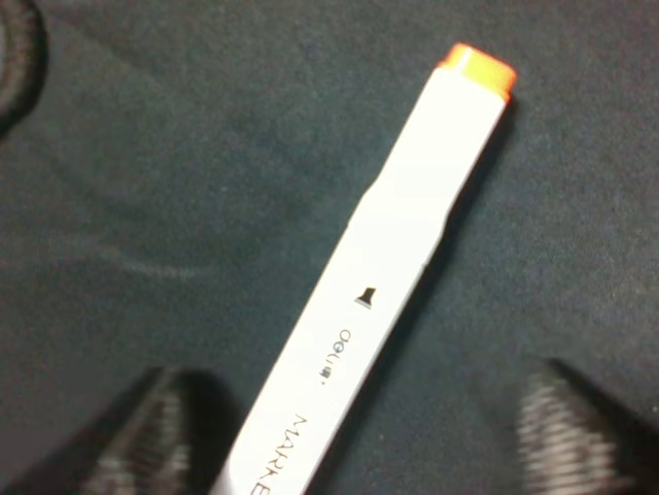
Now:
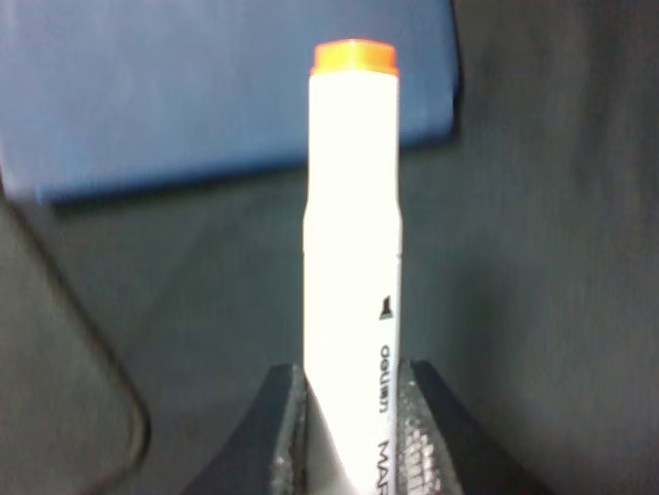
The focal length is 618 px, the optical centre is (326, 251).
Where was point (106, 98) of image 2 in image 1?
out of view
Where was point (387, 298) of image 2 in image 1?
moved
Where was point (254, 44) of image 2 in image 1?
out of view
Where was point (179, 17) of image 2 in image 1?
out of view
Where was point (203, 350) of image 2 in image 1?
out of view
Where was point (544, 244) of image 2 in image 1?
out of view
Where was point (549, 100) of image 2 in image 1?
out of view
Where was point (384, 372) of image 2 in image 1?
moved
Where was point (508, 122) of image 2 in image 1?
out of view
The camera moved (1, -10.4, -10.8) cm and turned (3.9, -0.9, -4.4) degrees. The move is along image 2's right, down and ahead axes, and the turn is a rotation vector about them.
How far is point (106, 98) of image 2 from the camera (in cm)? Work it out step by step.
Match in image 1: out of view, so can't triangulate
Depth ≈ 20.8 cm
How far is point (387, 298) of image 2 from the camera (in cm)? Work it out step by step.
Match in image 1: it moved, so can't triangulate
Depth ≈ 9.6 cm
